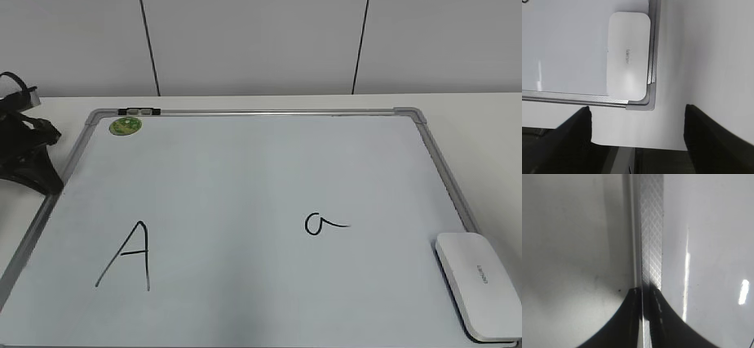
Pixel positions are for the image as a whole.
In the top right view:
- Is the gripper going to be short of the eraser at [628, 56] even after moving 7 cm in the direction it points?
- yes
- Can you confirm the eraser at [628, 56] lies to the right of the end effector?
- no
